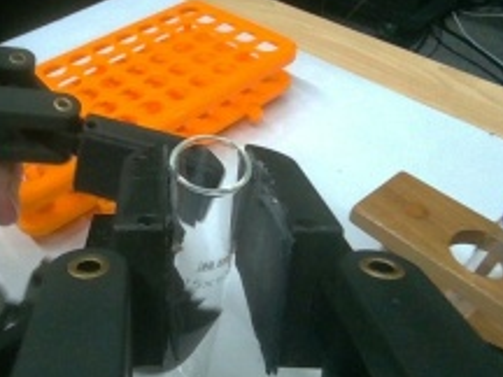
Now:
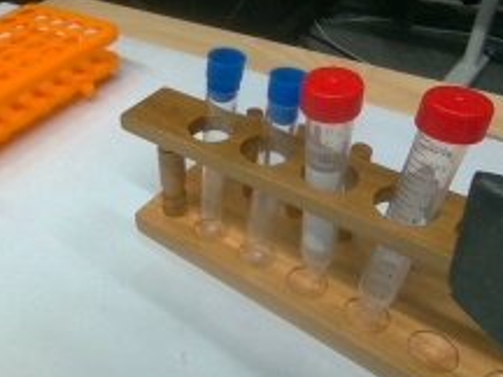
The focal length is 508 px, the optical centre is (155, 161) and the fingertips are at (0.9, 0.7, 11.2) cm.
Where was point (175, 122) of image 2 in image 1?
[430, 234]
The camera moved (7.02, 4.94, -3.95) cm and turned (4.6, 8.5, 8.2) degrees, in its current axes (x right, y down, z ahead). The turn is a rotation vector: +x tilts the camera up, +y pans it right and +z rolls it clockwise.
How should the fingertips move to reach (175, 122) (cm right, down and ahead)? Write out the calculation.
In image 1: (430, 234)
Lens distortion: small
Without the rotation = (430, 234) rotated by (-4.6, -8.5, -8.2) degrees = (352, 237)
Disparity in x = 352 - 175 = 177 px
Pixels from centre = 352 - 155 = 197 px
Depth = (focal length * move right - pixels from centre * move ahead) / disparity = (508 * 7.02 - 197 * (-3.95)) / 177 = (3566.16 - (-778.15)) / 177 = 4344.31 / 177 = 24.5 cm
Right of the camera = (x - centre x) * depth / focal length = (175 - 155) * 24.5 / 508 = 1.0 cm
Down from the camera = (y - centre y) * depth / focal length = (122 - 161) * 24.5 / 508 = -1.9 cm
From the fingertips = (right, down, depth) - fingertips = (1.0, -1.9, 24.5) - (0.9, 0.7, 11.2) = (0.1, -2.6, 13.3) cm
Between the fingers? no
